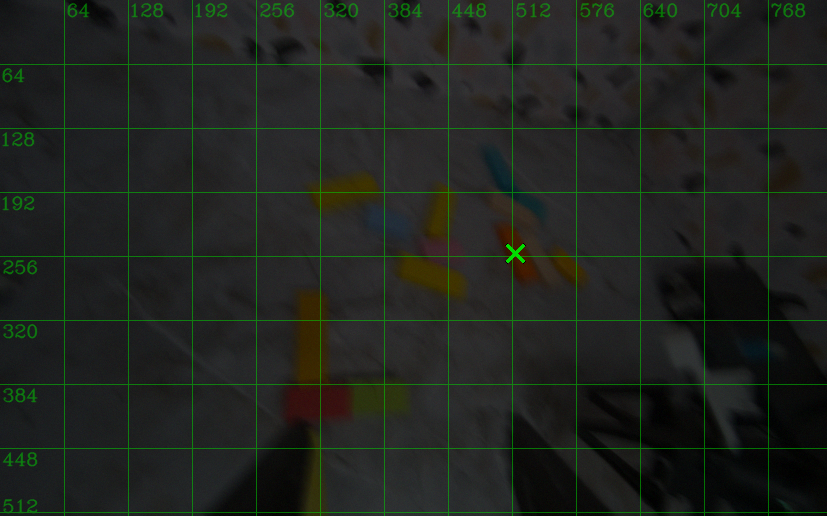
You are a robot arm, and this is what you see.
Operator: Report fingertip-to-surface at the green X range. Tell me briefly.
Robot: It measures 38.1 cm.
